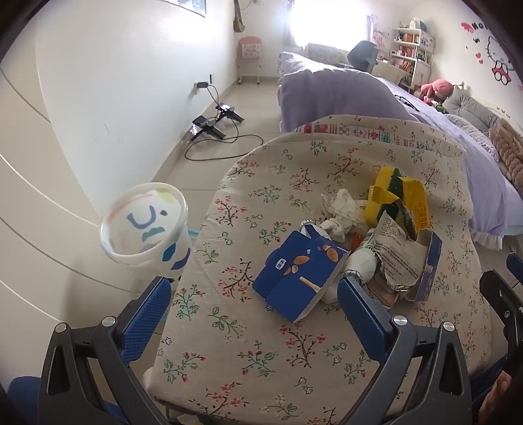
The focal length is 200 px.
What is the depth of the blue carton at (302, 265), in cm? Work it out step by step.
Real span ≈ 10.0 cm
Endpoints: (272, 306), (324, 237)
Span in the image = √((324 - 272)² + (306 - 237)²) = 86 px
Depth = focal length × real span / span in the image = 200 × 10.0 / 86 = 23.3 cm
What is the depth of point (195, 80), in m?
1.094
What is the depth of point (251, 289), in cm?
24.1
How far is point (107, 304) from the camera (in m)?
0.377
